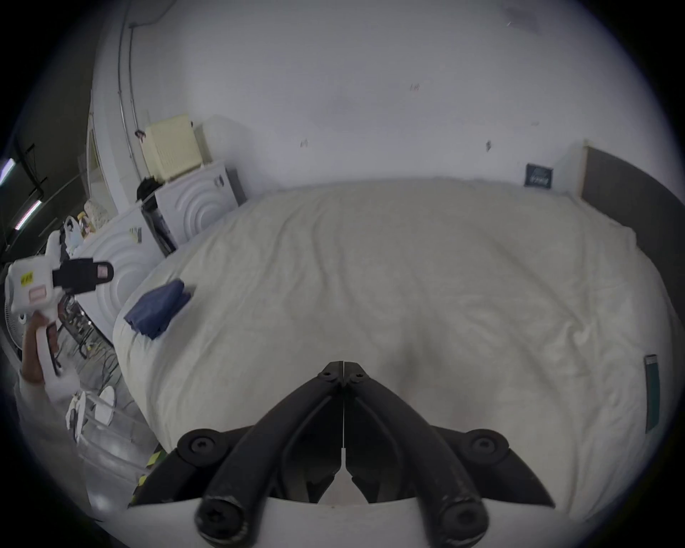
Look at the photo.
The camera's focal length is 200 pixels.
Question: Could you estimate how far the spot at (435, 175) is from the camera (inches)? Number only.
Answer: 34.3

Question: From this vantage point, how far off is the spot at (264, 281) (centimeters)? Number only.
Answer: 41.9

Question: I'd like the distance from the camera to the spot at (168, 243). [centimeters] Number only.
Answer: 89.1

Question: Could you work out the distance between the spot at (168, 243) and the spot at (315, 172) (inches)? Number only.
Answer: 38.6

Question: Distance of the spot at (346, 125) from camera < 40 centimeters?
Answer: no

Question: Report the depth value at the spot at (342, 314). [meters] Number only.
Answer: 0.308

